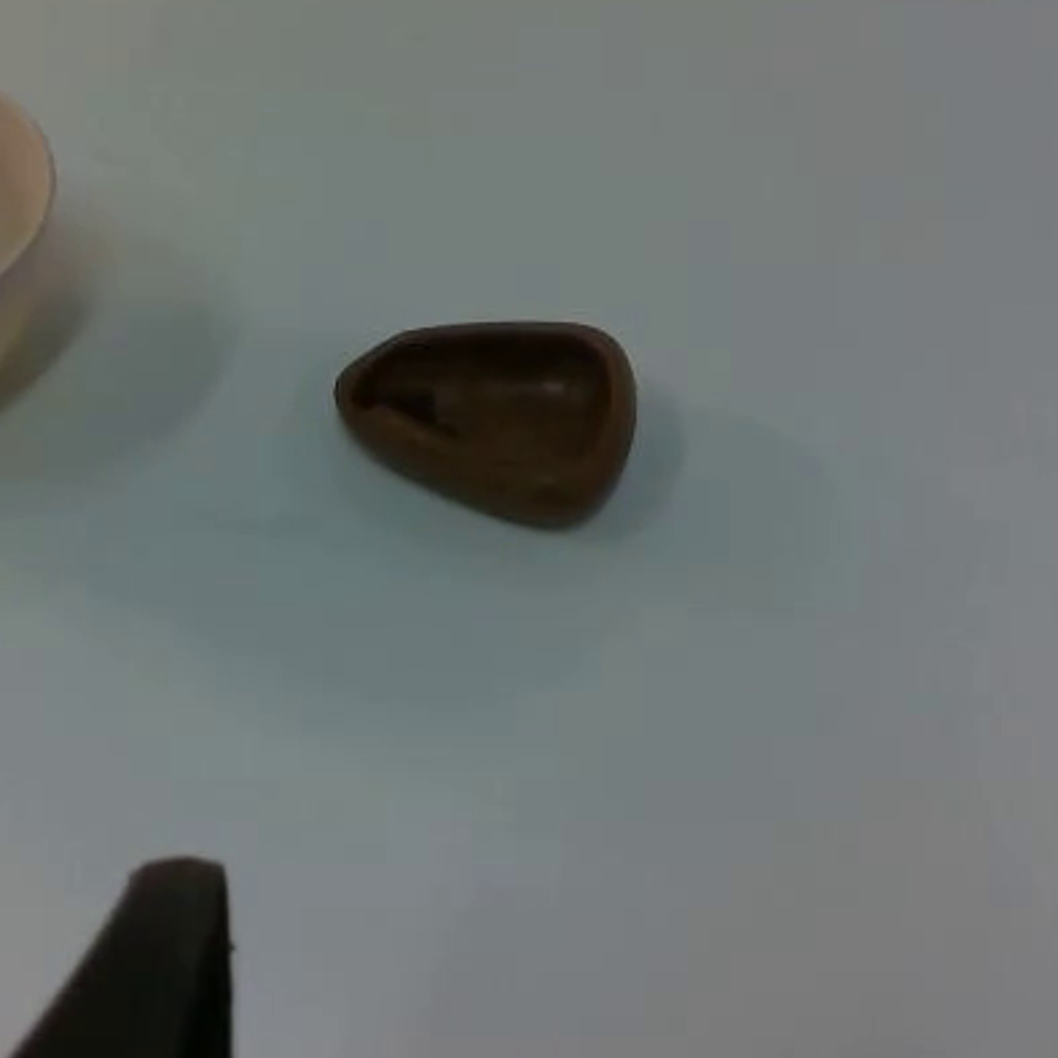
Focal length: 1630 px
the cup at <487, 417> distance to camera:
52 cm
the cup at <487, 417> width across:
9 cm
